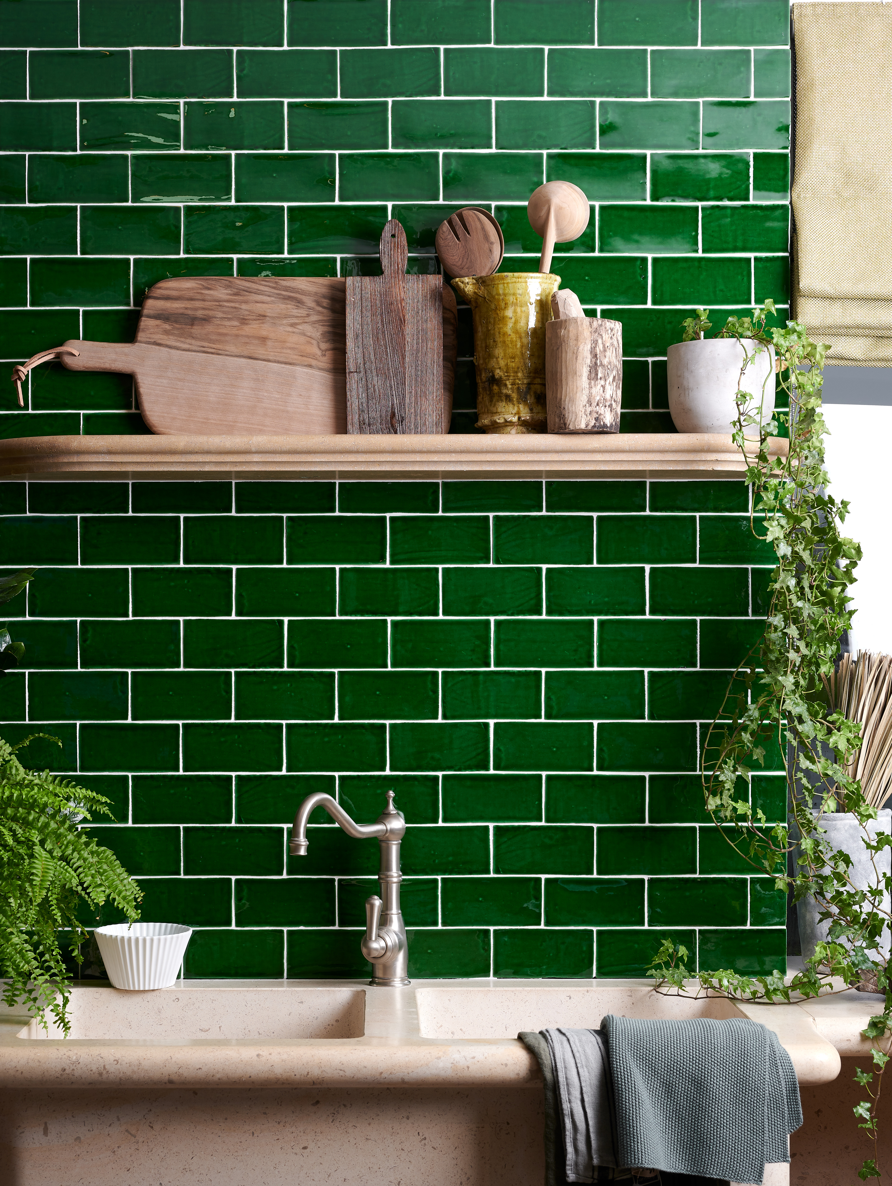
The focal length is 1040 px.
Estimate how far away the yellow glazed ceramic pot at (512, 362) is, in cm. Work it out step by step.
Edge pixels: (506, 272), (506, 433)
True size across the view ~ 25.6 cm
Apparent size = 433 - 272 = 161 px
Depth = focal length * true size / apparent size = 1040 * 25.6 / 161 = 165.4 cm
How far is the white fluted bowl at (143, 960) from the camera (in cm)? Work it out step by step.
Edge pixels: (94, 933), (192, 933)
True size across the view ~ 15.3 cm
Apparent size = 192 - 94 = 98 px
Depth = focal length * true size / apparent size = 1040 * 15.3 / 98 = 162.4 cm
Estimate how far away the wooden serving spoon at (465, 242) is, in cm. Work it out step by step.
Edge pixels: (469, 207), (469, 276)
True size across the view ~ 11.3 cm
Apparent size = 276 - 207 = 69 px
Depth = focal length * true size / apparent size = 1040 * 11.3 / 69 = 170.3 cm
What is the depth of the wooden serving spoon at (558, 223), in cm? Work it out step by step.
Edge pixels: (548, 182), (548, 272)
True size across the view ~ 14.4 cm
Apparent size = 272 - 182 = 90 px
Depth = focal length * true size / apparent size = 1040 * 14.4 / 90 = 166.4 cm
